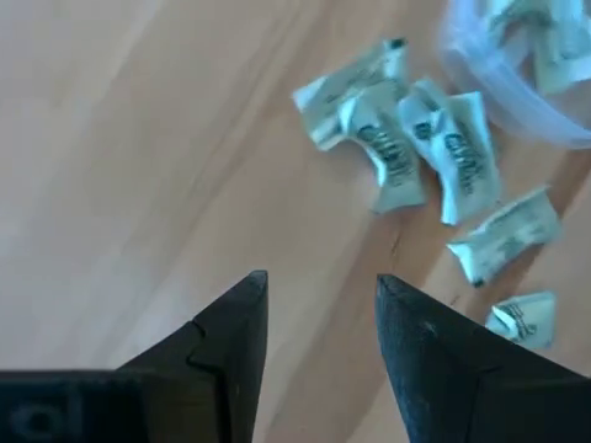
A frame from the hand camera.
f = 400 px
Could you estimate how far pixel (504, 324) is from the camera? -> Pixel (504, 324) sits about 20.0 centimeters away.
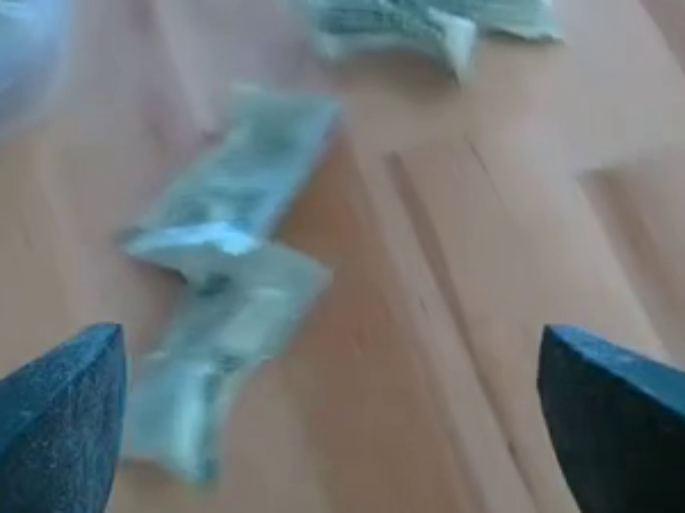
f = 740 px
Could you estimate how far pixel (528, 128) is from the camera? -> Pixel (528, 128) sits about 20.4 centimeters away.
